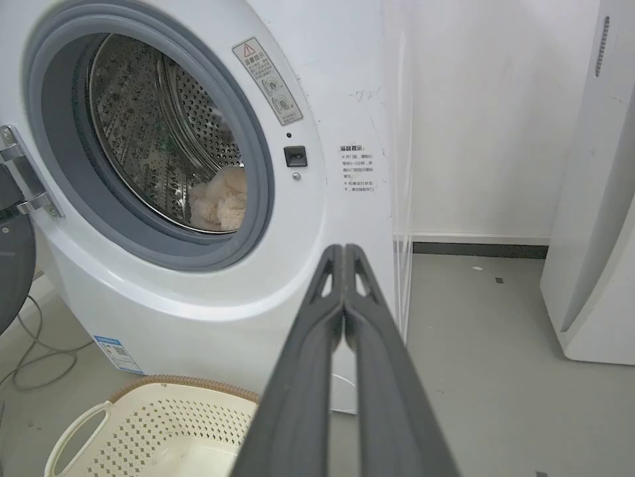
1. I'm wondering how far point (x=42, y=315) is from point (x=73, y=34). Answer in millimetres. Format: JSON
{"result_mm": 976}
2. Measure how far point (x=50, y=236) and point (x=524, y=252) are from each other. Answer in millimetres. Format: JSON
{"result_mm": 1017}
3. What depth would a depth sensor at the camera report for point (x=50, y=236)? Answer in millimetres. Format: JSON
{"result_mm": 522}
